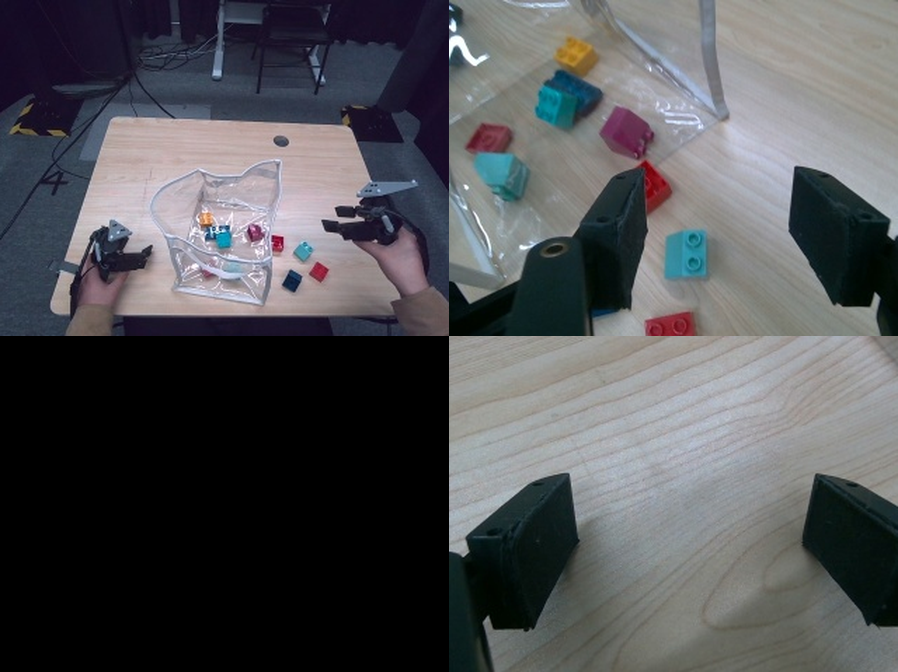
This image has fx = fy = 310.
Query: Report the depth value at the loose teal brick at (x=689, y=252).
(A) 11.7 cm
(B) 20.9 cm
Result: (B)
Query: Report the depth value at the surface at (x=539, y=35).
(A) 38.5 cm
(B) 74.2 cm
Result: (A)
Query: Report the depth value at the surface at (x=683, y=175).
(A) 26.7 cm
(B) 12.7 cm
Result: (A)
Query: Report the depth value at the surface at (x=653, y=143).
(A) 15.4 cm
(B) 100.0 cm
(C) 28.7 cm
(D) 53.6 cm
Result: (C)
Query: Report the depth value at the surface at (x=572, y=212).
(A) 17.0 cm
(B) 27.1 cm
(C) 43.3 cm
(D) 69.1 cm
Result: (B)
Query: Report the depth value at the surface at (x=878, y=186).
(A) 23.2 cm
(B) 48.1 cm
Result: (A)
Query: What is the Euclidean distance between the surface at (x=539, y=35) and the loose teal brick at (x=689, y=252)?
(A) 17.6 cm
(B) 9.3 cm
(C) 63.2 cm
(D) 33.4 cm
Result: (D)
